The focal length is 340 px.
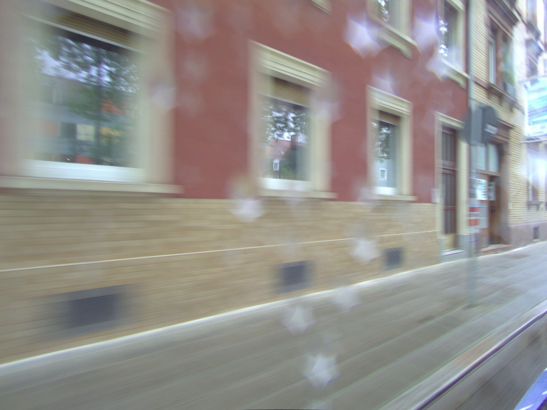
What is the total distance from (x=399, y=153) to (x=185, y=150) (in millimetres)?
4839

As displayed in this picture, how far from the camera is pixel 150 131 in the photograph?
12.4 feet

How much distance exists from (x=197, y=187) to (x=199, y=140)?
0.55 meters

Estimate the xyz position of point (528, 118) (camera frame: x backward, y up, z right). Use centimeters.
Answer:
(-1176, 297, 907)

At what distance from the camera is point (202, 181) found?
4.19 meters

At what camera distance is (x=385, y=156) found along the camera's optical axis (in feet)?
24.5

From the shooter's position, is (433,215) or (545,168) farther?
(545,168)

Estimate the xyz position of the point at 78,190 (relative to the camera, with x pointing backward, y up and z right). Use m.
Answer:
(-3.28, 0.14, -1.85)

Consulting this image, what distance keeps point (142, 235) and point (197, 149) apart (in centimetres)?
116

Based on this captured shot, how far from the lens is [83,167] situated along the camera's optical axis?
3.57 m

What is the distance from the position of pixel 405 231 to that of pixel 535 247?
25.0 ft

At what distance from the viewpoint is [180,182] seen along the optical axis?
3.98 meters

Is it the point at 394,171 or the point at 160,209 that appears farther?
the point at 394,171

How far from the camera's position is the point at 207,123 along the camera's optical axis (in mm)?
4204

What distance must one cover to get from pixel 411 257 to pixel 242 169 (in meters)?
4.42

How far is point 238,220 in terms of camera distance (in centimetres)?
449

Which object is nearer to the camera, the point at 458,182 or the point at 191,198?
the point at 191,198

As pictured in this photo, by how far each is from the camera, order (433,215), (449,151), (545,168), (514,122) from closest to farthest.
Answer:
1. (433,215)
2. (449,151)
3. (514,122)
4. (545,168)

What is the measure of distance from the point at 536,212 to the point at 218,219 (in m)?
13.9

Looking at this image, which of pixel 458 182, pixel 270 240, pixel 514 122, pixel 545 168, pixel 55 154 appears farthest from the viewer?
pixel 545 168

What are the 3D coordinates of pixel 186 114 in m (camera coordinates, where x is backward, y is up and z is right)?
(-4.04, 1.03, -1.03)

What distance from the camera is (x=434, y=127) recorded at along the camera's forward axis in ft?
25.7

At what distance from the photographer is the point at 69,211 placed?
3.32 m
